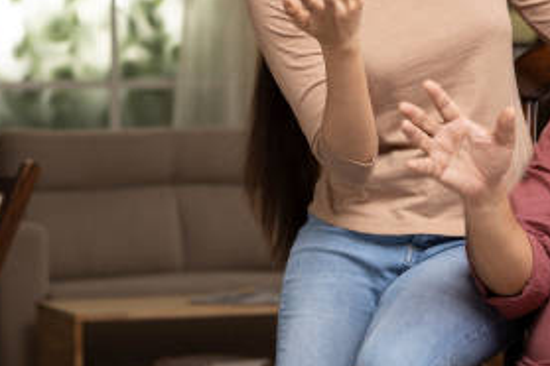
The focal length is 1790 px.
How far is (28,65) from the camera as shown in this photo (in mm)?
6944

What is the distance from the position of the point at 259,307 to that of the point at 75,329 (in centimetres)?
52

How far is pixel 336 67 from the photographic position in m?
2.17

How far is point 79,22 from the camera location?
6.98m

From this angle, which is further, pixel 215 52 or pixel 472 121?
pixel 215 52

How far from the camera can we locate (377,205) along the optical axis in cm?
234

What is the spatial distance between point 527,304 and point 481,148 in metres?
0.27

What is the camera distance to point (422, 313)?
2.22 m

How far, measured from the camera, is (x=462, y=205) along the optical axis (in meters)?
2.38

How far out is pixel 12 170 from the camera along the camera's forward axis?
5.87 m

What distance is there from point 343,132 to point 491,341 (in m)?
0.34

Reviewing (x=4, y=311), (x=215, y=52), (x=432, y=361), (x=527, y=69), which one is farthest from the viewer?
(x=215, y=52)

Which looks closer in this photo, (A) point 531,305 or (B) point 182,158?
(A) point 531,305

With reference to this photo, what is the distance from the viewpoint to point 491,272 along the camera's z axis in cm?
221

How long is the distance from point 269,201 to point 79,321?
7.61ft

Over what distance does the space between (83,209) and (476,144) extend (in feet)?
12.8

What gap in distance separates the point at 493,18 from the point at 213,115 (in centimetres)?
458

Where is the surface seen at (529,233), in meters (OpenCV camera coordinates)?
(0.33, 0.07, 2.32)

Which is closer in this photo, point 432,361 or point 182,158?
point 432,361

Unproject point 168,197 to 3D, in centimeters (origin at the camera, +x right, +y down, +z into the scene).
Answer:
(-36, 5, 606)

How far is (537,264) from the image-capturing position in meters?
2.26

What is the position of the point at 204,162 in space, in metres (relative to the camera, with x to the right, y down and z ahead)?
(-0.24, -0.07, 6.15)

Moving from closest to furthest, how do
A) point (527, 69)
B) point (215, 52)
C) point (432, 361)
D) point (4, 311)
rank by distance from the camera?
point (432, 361) < point (527, 69) < point (4, 311) < point (215, 52)
